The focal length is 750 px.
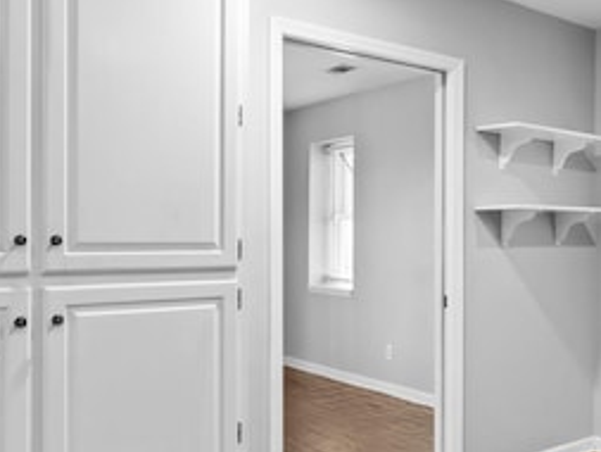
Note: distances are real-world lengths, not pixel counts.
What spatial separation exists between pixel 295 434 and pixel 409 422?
2.61 feet

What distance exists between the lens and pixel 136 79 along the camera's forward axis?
8.03ft

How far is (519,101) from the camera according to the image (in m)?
3.85

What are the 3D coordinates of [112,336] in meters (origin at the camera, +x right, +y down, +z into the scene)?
(-0.53, 0.33, 2.38)

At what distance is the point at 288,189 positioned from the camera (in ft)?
24.3

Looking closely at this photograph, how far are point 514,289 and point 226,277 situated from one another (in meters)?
1.81

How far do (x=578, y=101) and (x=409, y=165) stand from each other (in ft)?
6.18

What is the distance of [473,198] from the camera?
3664 millimetres

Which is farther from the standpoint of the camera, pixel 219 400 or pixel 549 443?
pixel 549 443

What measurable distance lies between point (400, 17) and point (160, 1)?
1.33 m

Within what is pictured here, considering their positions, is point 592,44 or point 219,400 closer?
point 219,400

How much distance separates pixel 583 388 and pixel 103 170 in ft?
9.63

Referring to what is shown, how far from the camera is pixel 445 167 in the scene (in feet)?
12.0

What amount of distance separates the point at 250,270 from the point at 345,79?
331cm

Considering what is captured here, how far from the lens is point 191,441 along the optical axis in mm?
2486

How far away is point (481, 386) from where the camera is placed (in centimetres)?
364

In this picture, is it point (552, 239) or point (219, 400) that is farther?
point (552, 239)

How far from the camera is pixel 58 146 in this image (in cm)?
233

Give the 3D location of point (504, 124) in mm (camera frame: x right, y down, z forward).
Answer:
(1016, -504, 3589)

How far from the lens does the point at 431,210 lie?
5.58m

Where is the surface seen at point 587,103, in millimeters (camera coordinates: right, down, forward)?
(1678, -723, 4142)
